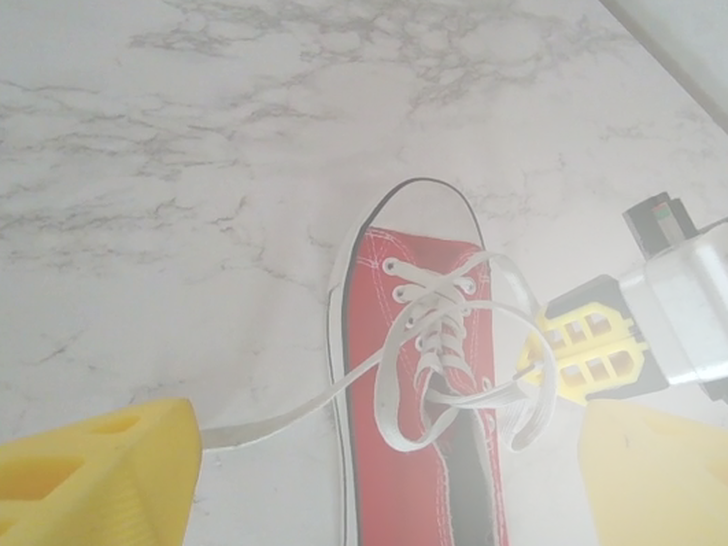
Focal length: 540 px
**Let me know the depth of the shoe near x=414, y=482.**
21.9 cm

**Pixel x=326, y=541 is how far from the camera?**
24.1 cm

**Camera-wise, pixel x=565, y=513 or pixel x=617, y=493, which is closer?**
Pixel x=617, y=493

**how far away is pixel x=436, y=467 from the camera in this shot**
21.9 cm

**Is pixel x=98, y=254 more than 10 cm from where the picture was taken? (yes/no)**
Yes

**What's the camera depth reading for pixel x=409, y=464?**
22.3 cm

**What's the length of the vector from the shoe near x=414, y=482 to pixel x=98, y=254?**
18.9 cm

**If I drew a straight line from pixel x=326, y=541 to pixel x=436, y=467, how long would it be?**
6.5 cm

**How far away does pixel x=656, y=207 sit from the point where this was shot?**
22.3 cm

